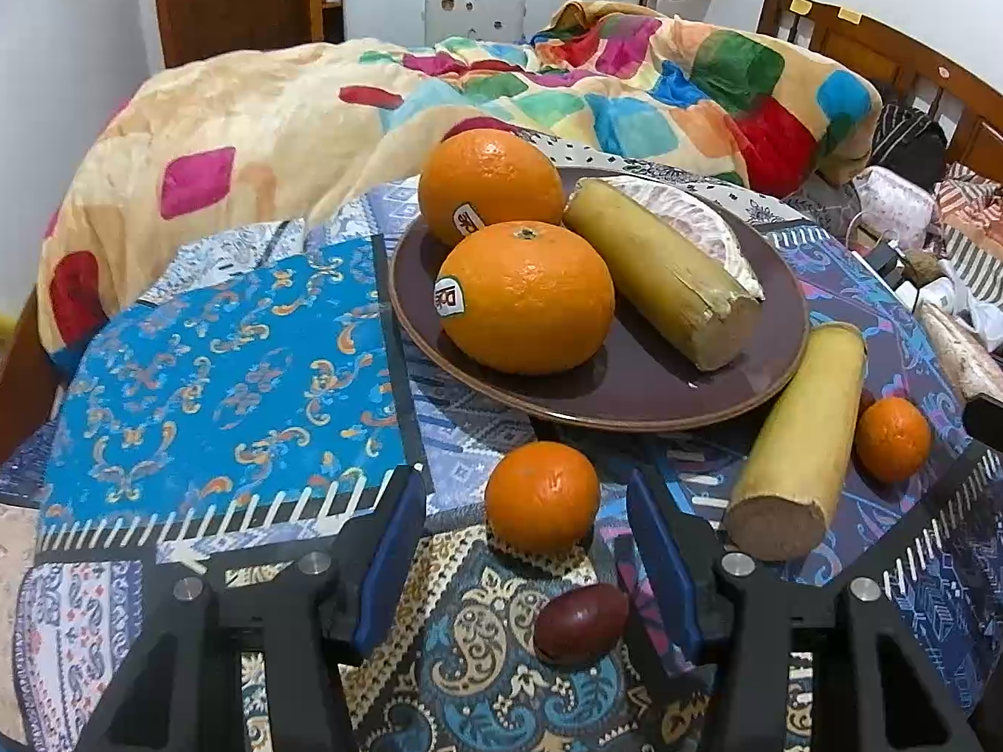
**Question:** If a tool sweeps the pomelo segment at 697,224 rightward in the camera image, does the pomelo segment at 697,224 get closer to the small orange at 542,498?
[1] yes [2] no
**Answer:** 2

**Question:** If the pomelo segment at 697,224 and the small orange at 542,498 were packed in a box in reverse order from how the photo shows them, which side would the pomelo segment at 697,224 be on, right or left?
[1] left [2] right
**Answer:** 1

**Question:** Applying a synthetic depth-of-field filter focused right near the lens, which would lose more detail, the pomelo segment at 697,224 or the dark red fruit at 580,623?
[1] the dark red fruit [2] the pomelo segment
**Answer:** 2

